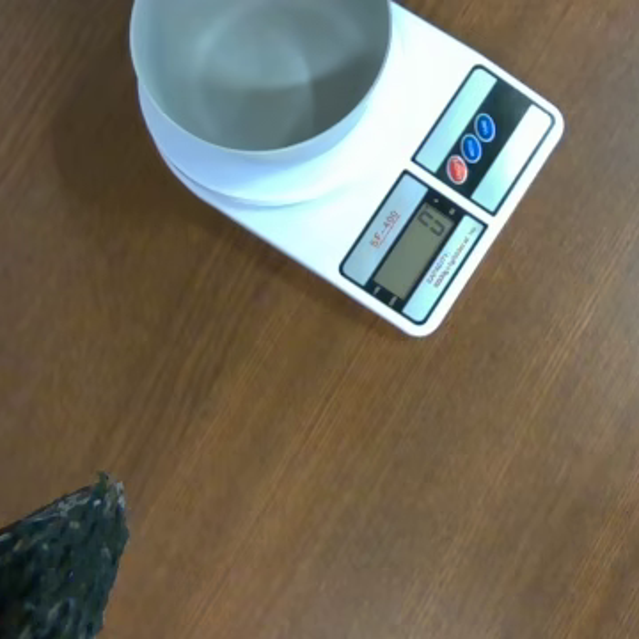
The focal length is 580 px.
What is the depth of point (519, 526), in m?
0.316
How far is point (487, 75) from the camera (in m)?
0.323
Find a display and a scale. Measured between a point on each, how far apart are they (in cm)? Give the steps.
Display: pixel (414, 249), depth ≈ 31.5 cm
Scale: pixel (384, 212), depth ≈ 31.4 cm
Difference in the image plane ≈ 2.6 cm
Depth difference = 31.5 - 31.4 = 0.1 cm
Distance = sqrt(difference in the image plane^2 + depth difference^2) = sqrt(2.6^2 + 0.1^2) = 2.6 cm
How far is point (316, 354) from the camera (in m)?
0.328
